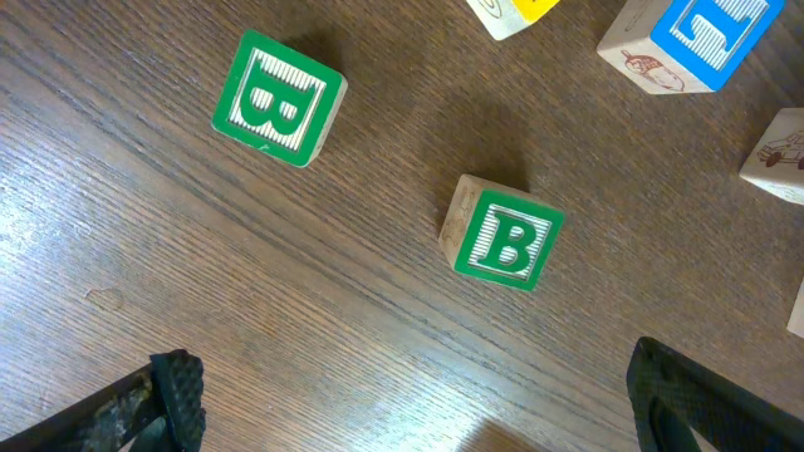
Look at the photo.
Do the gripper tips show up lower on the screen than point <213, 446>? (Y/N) N.
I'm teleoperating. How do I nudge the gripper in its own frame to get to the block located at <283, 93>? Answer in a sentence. Measured from the fingertips in the gripper's own frame, the block located at <283, 93> lies 3.4 centimeters left, 5.5 centimeters up and 5.1 centimeters forward.
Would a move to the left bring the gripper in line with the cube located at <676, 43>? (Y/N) N
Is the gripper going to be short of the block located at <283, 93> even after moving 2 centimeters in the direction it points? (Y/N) Y
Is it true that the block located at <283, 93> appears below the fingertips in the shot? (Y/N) N.
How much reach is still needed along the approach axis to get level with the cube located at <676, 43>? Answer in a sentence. The forward offset of the cube located at <676, 43> from the gripper's fingertips along the gripper's pointing direction is 6.3 centimeters.
